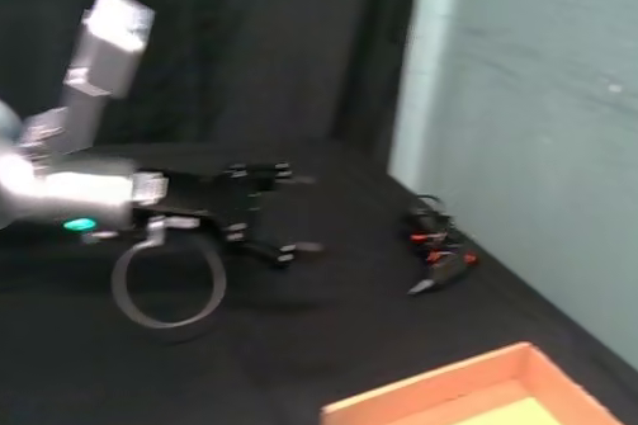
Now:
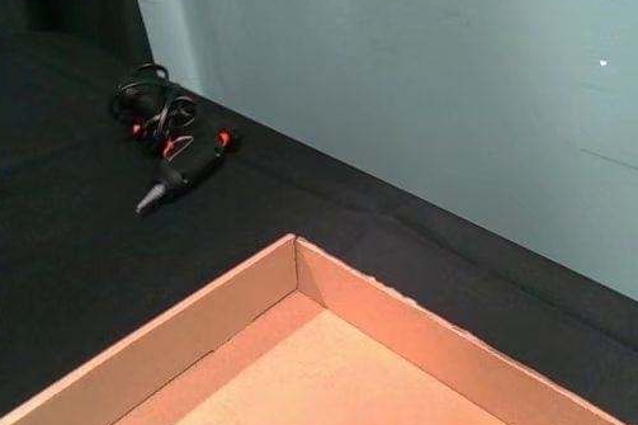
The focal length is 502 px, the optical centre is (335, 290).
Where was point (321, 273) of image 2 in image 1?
[538, 373]
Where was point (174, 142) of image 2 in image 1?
[439, 254]
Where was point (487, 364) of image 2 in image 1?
out of view
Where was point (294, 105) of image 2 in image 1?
[489, 231]
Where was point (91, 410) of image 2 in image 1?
[400, 405]
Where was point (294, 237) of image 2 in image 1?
[529, 345]
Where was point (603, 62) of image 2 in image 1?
out of view
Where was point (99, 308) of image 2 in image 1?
[387, 348]
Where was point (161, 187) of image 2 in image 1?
[429, 282]
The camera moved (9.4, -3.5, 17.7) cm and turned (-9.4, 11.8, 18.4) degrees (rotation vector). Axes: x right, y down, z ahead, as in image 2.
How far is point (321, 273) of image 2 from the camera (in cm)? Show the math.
Match in image 1: (538, 373)
Lens distortion: small
Without the rotation = (538, 373) rotated by (9.4, -11.8, -18.4) degrees = (428, 241)
Shift in x = 428 - 321 = 107 px
Pixels from centre = 428 - 335 = 93 px
Depth = (focal length × move right - pixels from centre × move ahead) / shift = (502 × 9.4 - 93 × 17.7) / 107 = (4718.8 - 1646.1) / 107 = 3072.7 / 107 = 28.7 cm
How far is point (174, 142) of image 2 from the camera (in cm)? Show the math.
Match in image 1: (439, 254)
Lens distortion: small
Without the rotation = (439, 254) rotated by (9.4, -11.8, -18.4) degrees = (307, 157)
Shift in x = 307 - 174 = 133 px
Pixels from centre = 307 - 335 = -28 px
Depth = (focal length × move right - pixels from centre × move ahead) / shift = (502 × 9.4 - (-28) × 17.7) / 133 = (4718.8 - (-495.6)) / 133 = 5214.4 / 133 = 39.2 cm
